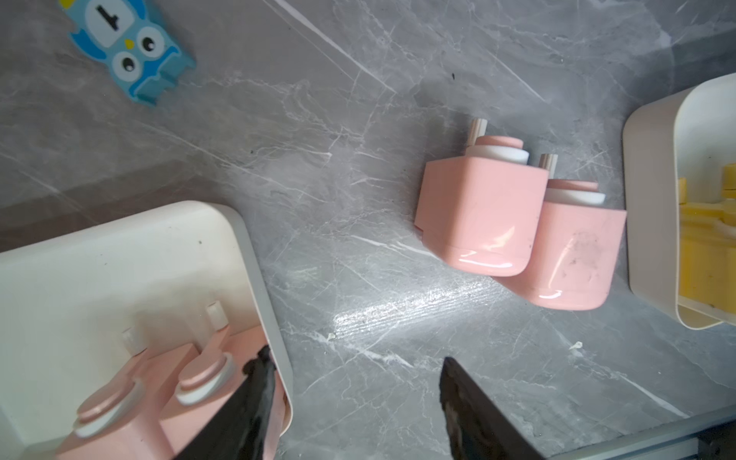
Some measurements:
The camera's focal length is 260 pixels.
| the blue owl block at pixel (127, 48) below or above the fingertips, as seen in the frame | above |
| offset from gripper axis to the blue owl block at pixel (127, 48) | 0.155 metres left and 0.109 metres up |
